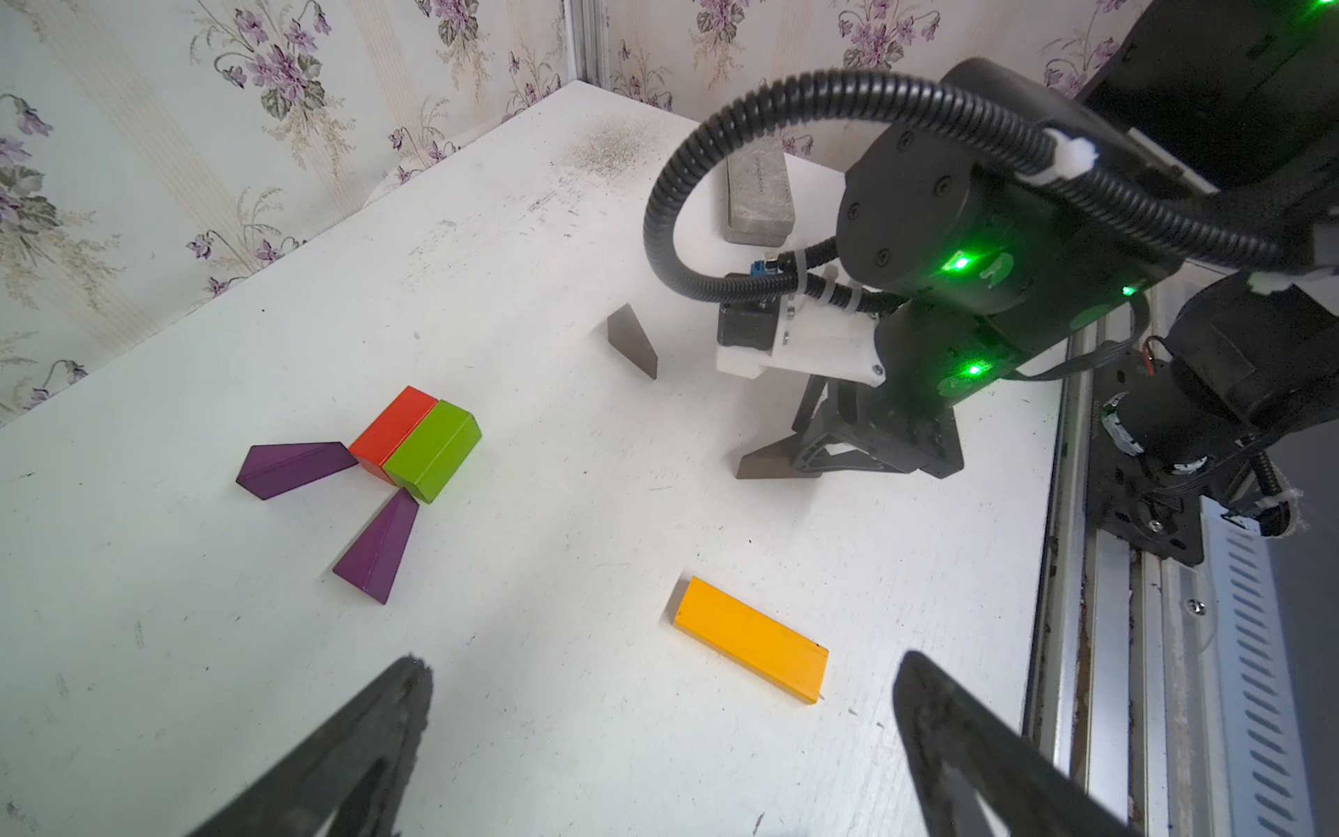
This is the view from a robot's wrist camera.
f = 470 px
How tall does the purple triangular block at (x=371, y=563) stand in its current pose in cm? 2.9 centimeters.
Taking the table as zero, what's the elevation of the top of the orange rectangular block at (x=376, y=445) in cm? 3.1 centimeters.
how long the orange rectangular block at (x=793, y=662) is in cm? 9.1 centimeters.
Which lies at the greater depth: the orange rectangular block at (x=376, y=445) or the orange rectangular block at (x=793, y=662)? The orange rectangular block at (x=376, y=445).
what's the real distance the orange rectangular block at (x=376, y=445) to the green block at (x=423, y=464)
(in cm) 3.8 centimeters.
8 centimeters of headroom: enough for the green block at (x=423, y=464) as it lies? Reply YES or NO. YES.
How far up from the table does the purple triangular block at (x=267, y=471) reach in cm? 3.2 centimeters.
